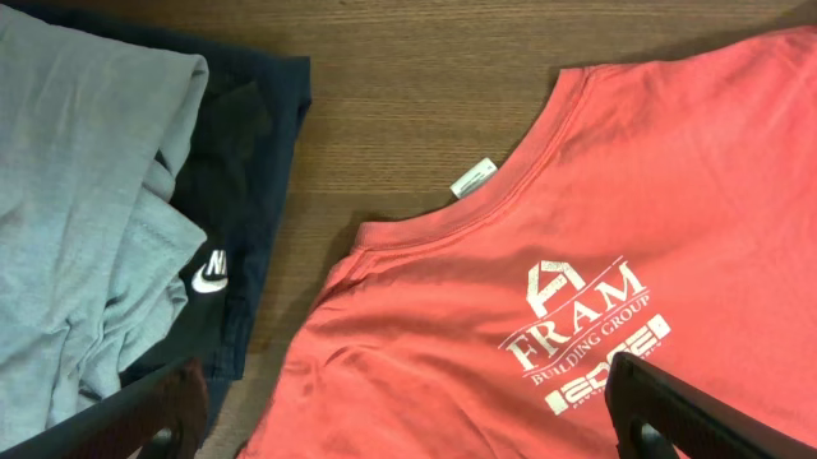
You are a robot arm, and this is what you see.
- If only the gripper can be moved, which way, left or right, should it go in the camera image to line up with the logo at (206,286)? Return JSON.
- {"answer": "left"}
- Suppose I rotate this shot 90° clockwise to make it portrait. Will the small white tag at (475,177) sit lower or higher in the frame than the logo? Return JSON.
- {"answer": "lower"}
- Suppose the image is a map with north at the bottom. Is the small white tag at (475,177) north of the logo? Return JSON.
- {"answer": "no"}
